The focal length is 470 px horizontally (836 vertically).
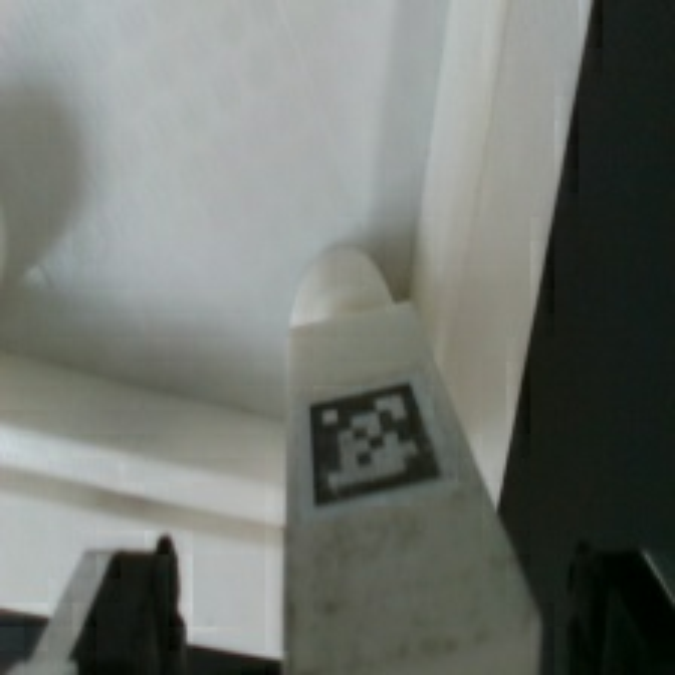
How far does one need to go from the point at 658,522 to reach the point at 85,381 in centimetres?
20.2

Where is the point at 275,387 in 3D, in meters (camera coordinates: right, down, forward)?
(-0.022, 0.010, 0.154)

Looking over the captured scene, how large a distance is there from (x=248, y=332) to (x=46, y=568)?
6.6 centimetres

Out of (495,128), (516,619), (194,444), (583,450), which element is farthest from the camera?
(583,450)

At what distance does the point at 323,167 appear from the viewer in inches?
5.58

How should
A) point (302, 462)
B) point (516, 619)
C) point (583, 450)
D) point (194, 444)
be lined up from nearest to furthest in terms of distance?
point (516, 619) → point (302, 462) → point (194, 444) → point (583, 450)

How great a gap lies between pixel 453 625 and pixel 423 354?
0.146ft

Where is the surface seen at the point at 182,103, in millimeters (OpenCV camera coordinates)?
(-45, -36, 135)

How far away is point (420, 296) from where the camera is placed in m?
0.138

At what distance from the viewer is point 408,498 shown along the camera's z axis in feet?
0.247

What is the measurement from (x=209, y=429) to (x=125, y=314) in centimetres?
3.2

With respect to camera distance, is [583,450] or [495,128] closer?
[495,128]

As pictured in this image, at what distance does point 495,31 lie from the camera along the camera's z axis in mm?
113

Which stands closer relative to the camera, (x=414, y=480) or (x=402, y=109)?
(x=414, y=480)

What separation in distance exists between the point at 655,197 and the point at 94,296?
6.96 inches

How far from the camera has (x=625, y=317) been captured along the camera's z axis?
6.35 inches

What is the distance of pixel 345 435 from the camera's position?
87mm

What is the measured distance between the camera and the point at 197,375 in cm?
15.1

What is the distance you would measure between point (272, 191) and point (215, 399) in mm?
43

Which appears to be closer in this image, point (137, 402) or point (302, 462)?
point (302, 462)

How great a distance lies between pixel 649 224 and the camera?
0.511 feet

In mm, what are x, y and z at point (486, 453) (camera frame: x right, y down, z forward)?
(41, 19, 134)

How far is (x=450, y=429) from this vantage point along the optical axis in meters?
0.085
